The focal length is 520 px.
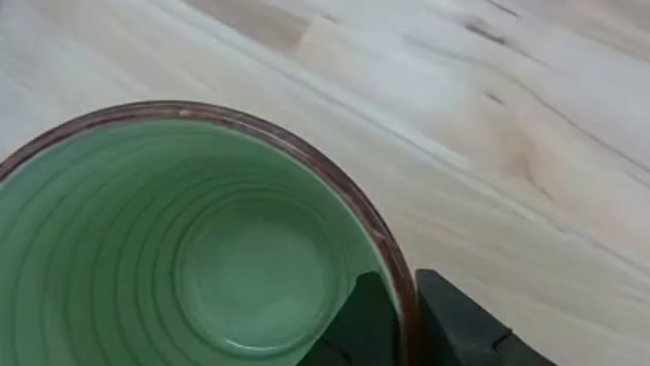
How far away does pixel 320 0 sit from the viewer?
37.3cm

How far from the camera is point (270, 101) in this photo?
0.23 meters

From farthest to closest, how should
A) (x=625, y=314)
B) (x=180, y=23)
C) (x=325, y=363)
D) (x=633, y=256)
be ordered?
1. (x=633, y=256)
2. (x=180, y=23)
3. (x=625, y=314)
4. (x=325, y=363)

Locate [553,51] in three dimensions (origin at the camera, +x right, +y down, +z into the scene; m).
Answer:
(0.157, -0.089, 0.350)

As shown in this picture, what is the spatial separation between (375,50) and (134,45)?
182 millimetres

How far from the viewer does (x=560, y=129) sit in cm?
35.0

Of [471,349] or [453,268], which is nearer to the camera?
[471,349]

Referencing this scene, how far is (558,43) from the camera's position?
350 mm

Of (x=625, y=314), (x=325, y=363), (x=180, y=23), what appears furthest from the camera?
(x=180, y=23)

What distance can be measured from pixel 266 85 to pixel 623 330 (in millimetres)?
182

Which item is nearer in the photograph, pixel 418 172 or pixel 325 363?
pixel 325 363

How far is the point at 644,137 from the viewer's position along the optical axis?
34.2 cm

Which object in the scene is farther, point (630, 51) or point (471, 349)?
point (630, 51)

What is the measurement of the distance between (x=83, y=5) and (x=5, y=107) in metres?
0.06

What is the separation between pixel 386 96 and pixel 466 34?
0.227 ft

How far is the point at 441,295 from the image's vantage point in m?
0.09

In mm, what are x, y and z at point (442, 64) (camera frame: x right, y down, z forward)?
(82, -82, 361)

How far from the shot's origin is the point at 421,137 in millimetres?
363

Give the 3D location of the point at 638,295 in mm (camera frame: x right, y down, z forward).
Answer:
(129, 46, 205)

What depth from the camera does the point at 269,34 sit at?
0.38 m

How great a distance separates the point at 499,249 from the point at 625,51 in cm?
21.8

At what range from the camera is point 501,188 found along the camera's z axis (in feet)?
1.16

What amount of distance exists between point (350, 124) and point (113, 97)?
0.11m
